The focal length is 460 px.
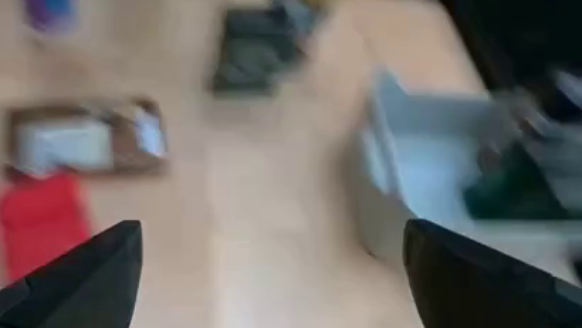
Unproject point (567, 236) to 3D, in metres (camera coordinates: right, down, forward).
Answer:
(0.181, 0.048, 0.329)

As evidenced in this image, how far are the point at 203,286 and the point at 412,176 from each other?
0.21 metres

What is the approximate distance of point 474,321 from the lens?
85 mm

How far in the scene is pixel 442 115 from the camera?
424 millimetres

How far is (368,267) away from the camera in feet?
1.18

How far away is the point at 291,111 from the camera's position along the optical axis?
1.396ft

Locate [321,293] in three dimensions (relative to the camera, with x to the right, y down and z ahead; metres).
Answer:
(0.021, 0.093, 0.339)

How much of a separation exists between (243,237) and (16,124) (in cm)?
19.7

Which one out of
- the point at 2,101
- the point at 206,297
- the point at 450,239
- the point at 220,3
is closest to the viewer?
the point at 450,239

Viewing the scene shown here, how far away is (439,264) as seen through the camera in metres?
0.10

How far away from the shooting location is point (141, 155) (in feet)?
1.13

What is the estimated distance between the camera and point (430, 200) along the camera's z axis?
1.342ft

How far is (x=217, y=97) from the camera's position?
41.1cm

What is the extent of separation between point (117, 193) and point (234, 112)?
128 millimetres

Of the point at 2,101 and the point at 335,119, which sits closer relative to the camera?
the point at 2,101

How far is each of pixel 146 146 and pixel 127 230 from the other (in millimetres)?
270

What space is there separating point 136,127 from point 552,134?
0.32 meters

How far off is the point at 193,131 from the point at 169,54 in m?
0.09

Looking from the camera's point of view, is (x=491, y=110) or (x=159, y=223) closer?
(x=159, y=223)

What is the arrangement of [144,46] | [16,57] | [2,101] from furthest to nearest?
1. [144,46]
2. [16,57]
3. [2,101]

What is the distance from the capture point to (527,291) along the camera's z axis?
0.248ft

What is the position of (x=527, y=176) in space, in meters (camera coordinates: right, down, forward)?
(0.167, 0.009, 0.352)

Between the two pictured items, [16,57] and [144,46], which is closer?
[16,57]
